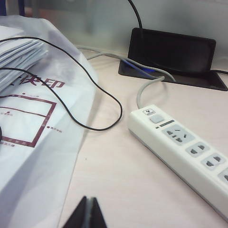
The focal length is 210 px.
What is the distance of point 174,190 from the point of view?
264mm

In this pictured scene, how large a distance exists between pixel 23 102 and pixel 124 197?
0.649 feet

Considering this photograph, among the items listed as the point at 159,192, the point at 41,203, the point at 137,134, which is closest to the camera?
the point at 41,203

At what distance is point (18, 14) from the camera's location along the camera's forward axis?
20.58 inches

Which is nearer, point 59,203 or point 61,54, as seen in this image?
point 59,203

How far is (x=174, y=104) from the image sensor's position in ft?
1.414

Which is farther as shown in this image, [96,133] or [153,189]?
[96,133]

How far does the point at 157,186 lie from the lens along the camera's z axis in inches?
10.40

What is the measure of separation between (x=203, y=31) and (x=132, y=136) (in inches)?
16.35

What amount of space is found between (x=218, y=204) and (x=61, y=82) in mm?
296

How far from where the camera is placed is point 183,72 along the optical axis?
575 millimetres

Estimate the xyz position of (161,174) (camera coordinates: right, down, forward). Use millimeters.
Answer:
(61, 78, 280)

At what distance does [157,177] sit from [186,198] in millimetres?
41

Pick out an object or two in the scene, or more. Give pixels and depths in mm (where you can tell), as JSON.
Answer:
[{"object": "thin black wire", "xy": [97, 128]}, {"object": "power strip", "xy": [195, 153], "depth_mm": 269}]

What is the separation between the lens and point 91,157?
28.8 centimetres

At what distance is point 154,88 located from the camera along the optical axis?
0.480m

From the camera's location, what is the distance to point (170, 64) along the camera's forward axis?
582 mm

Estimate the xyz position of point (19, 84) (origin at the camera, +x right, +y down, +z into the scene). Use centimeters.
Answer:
(-15.6, -4.8, 35.6)
